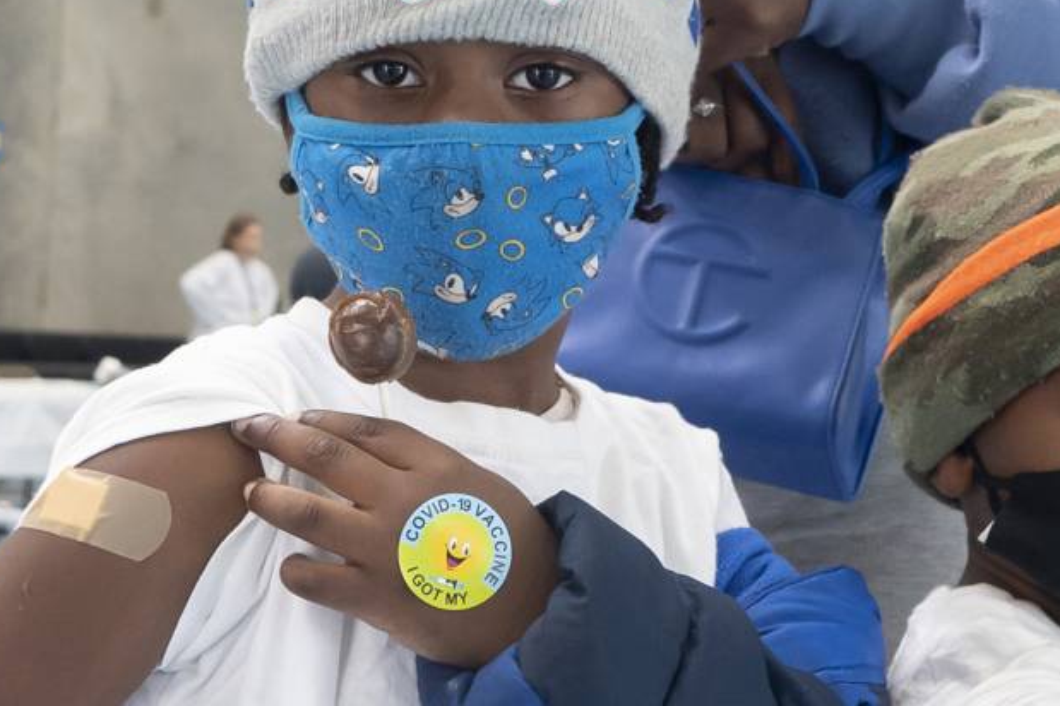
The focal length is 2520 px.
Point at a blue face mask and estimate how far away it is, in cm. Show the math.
Pixel: (466, 216)
Opposite edges: (302, 203), (620, 227)
Apparent size = √((620 − 302)² + (227 − 203)²) = 319 px
Physical size ≈ 14.2 cm
Depth = focal length × physical size ÷ apparent size = 2520 × 14.2 ÷ 319 = 112.2 cm
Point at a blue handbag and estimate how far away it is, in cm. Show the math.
Pixel: (752, 316)
Opposite edges: (742, 69), (821, 494)
Apparent size = √((821 − 742)² + (494 − 69)²) = 432 px
Physical size ≈ 23.9 cm
Depth = focal length × physical size ÷ apparent size = 2520 × 23.9 ÷ 432 = 139.4 cm
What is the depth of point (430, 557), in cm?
102.5
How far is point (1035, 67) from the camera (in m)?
1.349
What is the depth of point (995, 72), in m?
1.339
